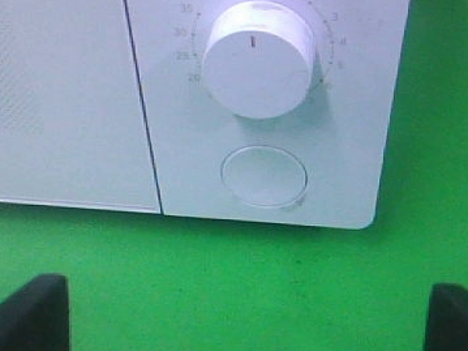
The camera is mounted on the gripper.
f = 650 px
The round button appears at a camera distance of 26.4 centimeters.
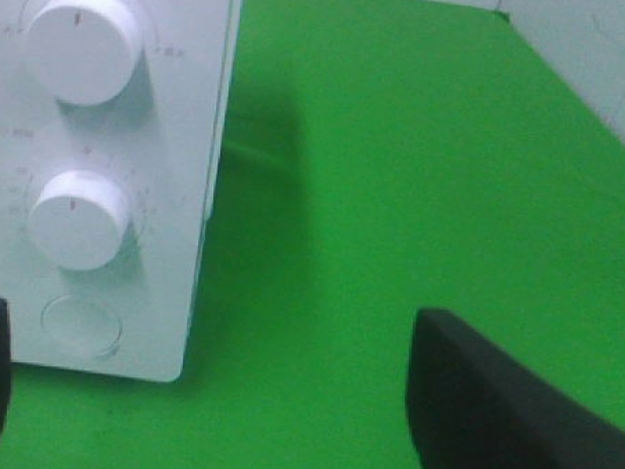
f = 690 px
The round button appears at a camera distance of 30.7 centimeters.
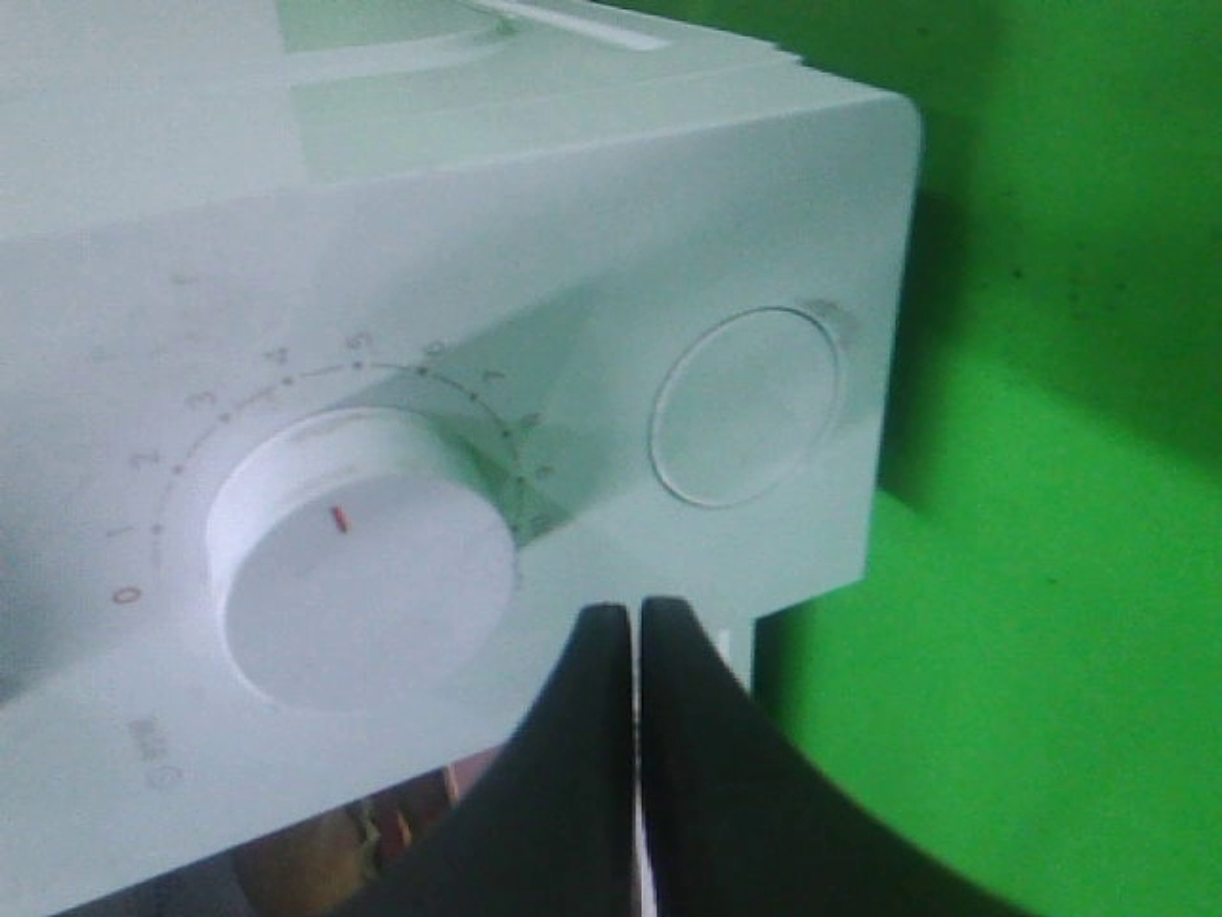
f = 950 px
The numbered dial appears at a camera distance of 11.4 centimeters.
